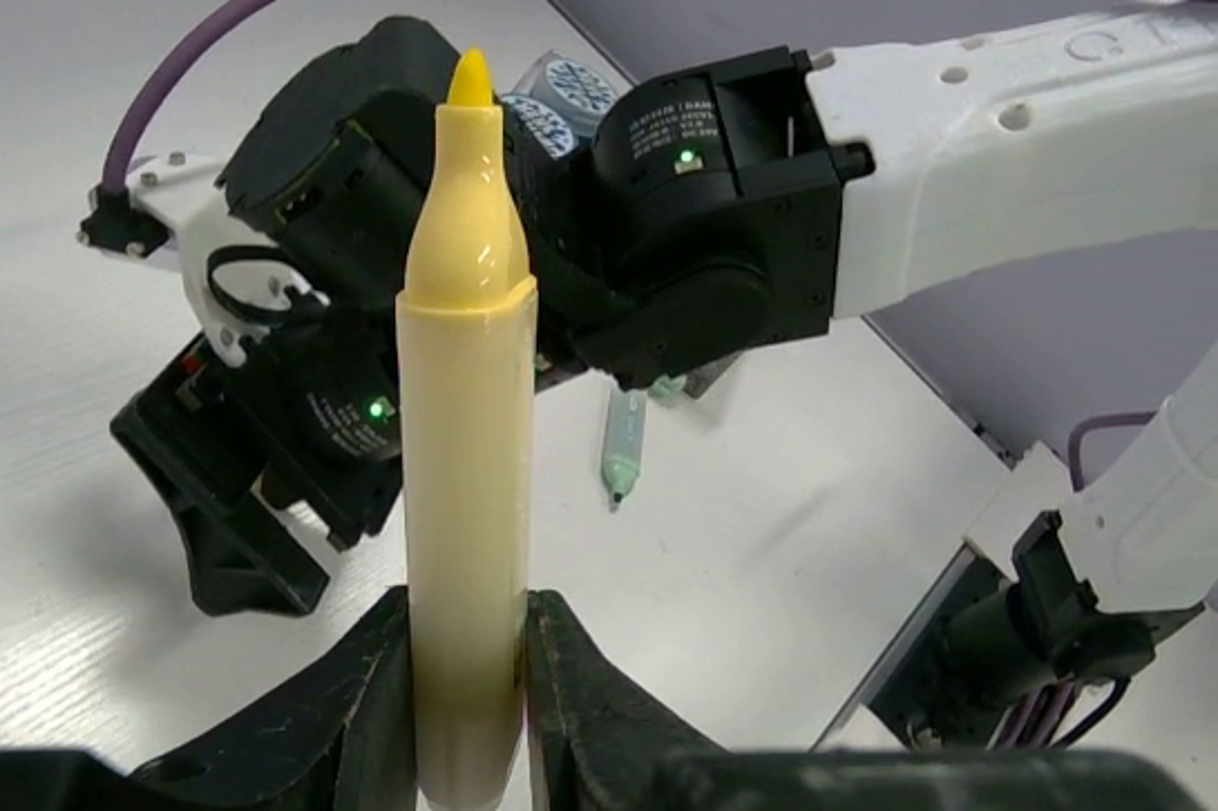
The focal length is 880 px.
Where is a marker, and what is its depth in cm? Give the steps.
Location: (465, 307)
Endpoints: (403, 436), (530, 436)
Size in pixels = 530 - 403 = 127 px
Actual size ≈ 1.5 cm
Depth = focal length × actual size / size in pixels = 880 × 1.5 / 127 = 10.4 cm
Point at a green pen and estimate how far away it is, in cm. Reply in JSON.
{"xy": [624, 483], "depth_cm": 53.1}
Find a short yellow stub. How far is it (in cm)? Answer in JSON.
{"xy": [470, 92], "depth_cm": 9.4}
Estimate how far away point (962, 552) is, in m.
0.65
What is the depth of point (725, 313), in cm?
24.1
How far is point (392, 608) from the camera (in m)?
0.13
